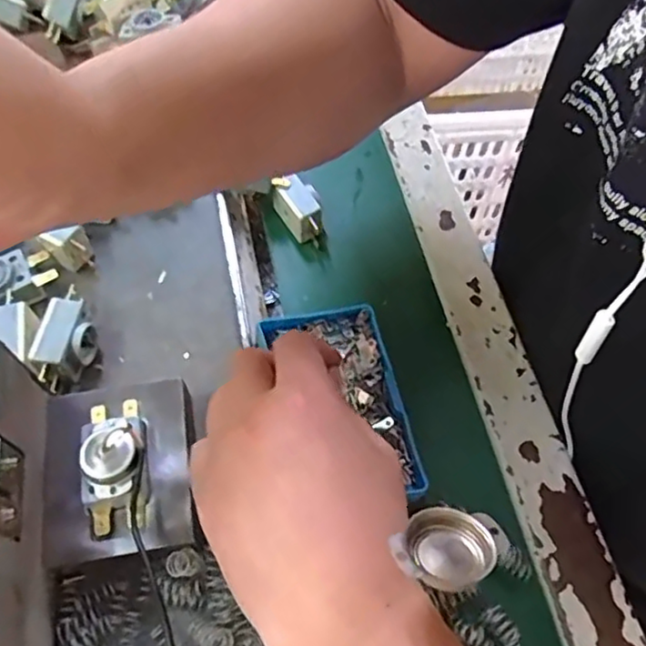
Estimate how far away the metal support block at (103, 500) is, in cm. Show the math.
Edge pixels: (122, 386), (122, 556)
Actual size ≈ 8.0 cm
Size in pixels = 556 − 386 = 170 px
Focal length ≈ 630 px
Distance from the camera = focal length × actual size ÷ size in pixels = 630 × 8.0 ÷ 170 = 29.6 cm
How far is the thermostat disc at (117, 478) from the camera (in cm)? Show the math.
Edge pixels: (99, 404), (108, 537)
Actual size ≈ 6.0 cm
Size in pixels = √((108 − 99)² + (537 − 404)²) = 133 px
Distance from the camera = focal length × actual size ÷ size in pixels = 630 × 6.0 ÷ 133 = 28.4 cm
